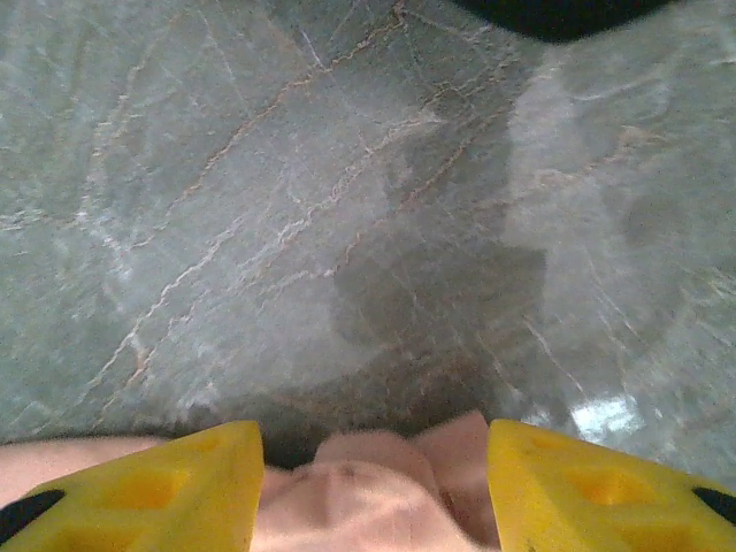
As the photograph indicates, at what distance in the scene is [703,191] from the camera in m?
0.115

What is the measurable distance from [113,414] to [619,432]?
172 mm

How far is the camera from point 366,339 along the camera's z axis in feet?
0.461

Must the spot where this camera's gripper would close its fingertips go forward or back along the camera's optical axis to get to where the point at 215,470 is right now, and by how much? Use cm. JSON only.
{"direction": "back", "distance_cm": 2.3}

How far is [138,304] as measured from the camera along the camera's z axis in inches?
6.00

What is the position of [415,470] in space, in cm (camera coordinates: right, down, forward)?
(1.1, 5.2, 11.7)

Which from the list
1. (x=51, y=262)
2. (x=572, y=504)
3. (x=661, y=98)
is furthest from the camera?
(x=51, y=262)

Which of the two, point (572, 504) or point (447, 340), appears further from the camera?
point (447, 340)

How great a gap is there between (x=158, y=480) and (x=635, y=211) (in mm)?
125

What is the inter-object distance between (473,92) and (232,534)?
0.375 ft

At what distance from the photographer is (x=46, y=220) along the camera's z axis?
0.498 ft

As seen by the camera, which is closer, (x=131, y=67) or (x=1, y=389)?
(x=131, y=67)

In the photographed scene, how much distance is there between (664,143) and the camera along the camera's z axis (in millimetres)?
114

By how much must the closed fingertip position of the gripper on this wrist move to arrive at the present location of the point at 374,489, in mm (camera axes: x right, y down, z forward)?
(0, 21, 23)

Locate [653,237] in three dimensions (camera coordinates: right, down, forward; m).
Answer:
(0.075, -0.009, 0.119)

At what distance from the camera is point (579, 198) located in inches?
4.75

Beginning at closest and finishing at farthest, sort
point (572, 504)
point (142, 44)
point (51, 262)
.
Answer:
point (572, 504) → point (142, 44) → point (51, 262)

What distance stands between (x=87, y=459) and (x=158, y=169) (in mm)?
109

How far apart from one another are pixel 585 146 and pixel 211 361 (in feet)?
0.435

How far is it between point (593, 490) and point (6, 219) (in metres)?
0.190

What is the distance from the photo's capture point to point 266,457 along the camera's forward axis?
15.7 cm

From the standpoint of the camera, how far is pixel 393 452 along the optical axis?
0.122m

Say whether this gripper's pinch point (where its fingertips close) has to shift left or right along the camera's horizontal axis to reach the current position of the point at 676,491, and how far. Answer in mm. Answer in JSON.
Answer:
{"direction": "right", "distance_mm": 43}

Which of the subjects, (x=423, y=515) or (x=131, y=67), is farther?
(x=131, y=67)

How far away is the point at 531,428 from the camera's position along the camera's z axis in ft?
0.280

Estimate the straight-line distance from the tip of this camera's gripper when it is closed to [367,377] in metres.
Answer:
0.050

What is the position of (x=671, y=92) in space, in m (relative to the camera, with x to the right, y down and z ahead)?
(0.075, -0.045, 0.112)
